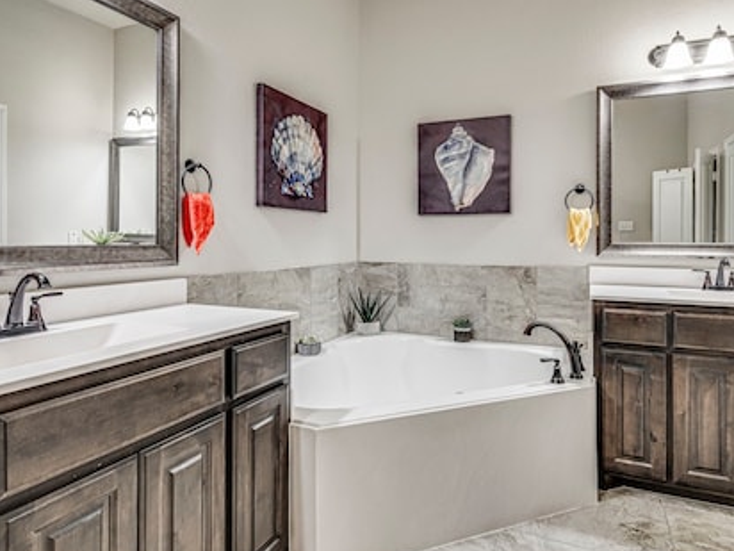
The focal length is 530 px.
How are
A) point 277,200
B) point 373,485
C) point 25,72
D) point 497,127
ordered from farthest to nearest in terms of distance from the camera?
1. point 497,127
2. point 277,200
3. point 373,485
4. point 25,72

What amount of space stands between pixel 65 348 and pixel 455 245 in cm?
224

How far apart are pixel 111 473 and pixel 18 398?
29cm

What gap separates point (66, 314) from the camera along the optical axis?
1.72 metres

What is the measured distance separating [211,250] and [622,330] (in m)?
1.89

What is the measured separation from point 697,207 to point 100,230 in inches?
110

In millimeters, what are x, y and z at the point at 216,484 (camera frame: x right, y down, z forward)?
(-429, 599, 1563)

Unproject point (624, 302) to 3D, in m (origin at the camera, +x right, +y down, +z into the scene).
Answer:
(1.20, 0.12, 2.40)

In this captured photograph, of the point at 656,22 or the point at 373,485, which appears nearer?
the point at 373,485

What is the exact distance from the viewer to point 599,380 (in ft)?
8.08

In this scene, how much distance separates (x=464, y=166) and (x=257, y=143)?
130cm

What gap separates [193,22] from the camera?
7.16 ft

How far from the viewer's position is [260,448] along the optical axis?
174 centimetres

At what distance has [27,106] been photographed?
1623mm

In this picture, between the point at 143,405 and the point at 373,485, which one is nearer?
the point at 143,405

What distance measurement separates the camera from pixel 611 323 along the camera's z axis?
7.98 ft

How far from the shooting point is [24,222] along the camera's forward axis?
63.7 inches

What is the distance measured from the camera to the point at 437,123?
327 cm

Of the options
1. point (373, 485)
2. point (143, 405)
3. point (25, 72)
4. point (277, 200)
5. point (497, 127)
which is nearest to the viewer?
point (143, 405)

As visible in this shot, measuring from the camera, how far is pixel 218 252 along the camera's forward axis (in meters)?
2.32

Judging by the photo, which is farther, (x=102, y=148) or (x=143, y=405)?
(x=102, y=148)

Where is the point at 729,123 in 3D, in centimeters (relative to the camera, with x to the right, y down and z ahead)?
(188, -78, 263)

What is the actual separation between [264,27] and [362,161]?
44.4 inches
